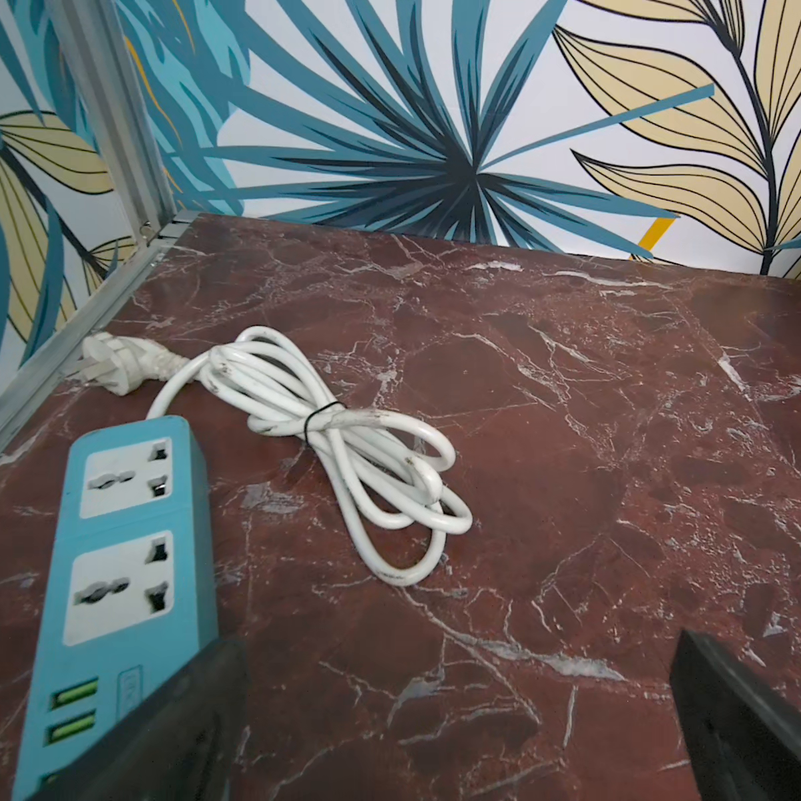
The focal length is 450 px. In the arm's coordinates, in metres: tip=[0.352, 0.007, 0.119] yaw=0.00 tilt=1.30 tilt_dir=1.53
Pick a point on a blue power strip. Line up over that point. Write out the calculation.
Blue power strip: at (132, 556)
Where the gripper would land: (417, 768)
Offset right in the picture ≈ -0.119 m
Offset up in the picture ≈ 0.055 m
Picture right, in the arm's axes = (cos(yaw), sin(yaw)) = (cos(0.00), sin(0.00)) = (1.000, 0.000)
Picture up, in the arm's axes = (-sin(yaw), cos(yaw)) = (0.000, 1.000)
Move = offset right · picture right + offset up · picture up = -0.119 · (1.000, 0.000) + 0.055 · (0.000, 1.000) = (-0.119, 0.055) m
Goal = tip + move = (0.352, 0.007) + (-0.119, 0.055) = (0.233, 0.062) m
Length of the move = √((-0.119)² + 0.055²) = 0.131 m
Lined up before moving (within 0.02 m)? 0.131 ≥ 0.02, so no
